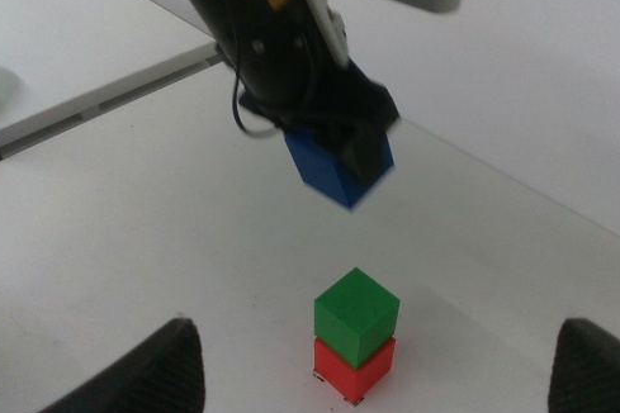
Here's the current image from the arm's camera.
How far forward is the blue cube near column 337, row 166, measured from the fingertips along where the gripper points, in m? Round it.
~0.24 metres
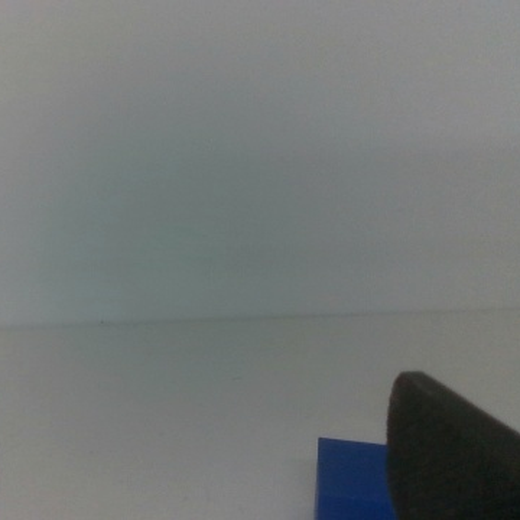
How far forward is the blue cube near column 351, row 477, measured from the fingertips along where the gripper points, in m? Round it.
~0.19 metres
